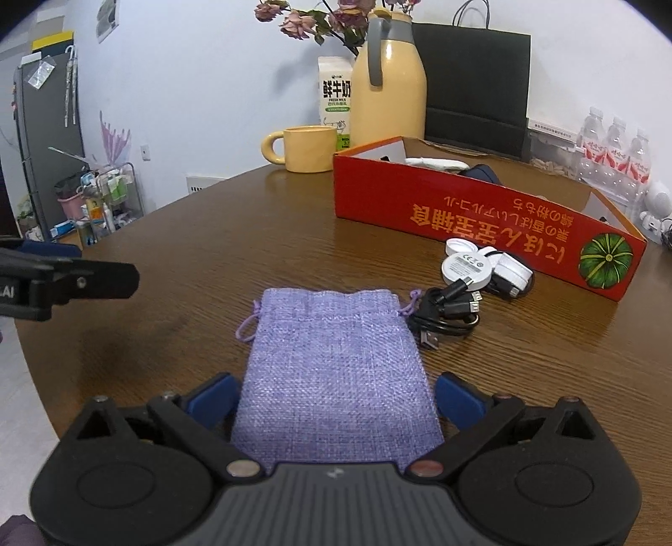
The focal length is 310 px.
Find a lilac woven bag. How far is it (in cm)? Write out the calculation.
Pixel: (334, 387)
Opposite edges: (244, 379), (426, 379)
Size in pixels = 426 - 244 = 182 px
Physical size: about 9.5 cm
Depth = focal length * physical size / size in pixels = 310 * 9.5 / 182 = 16.2 cm
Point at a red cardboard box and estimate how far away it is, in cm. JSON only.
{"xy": [568, 232], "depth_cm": 21.5}
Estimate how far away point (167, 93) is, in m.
0.965
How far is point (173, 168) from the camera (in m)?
1.188
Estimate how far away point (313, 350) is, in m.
0.173
